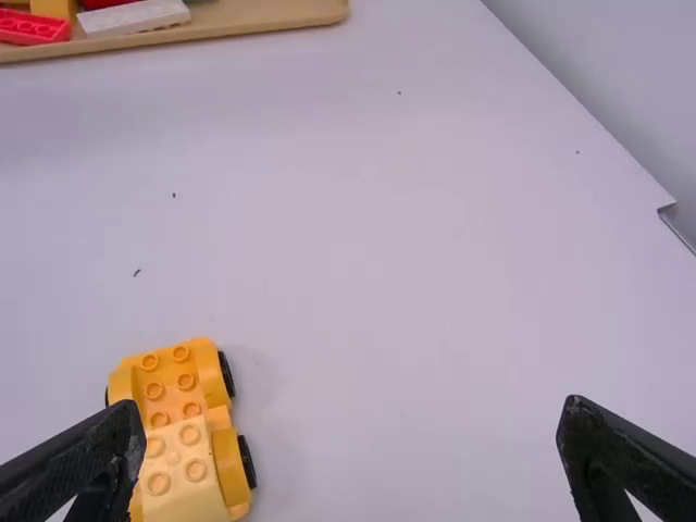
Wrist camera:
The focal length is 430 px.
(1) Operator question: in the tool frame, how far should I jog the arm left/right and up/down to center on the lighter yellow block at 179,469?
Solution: 7.6 centimetres left, 9.0 centimetres down
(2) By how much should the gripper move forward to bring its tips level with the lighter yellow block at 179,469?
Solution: approximately 5.9 centimetres
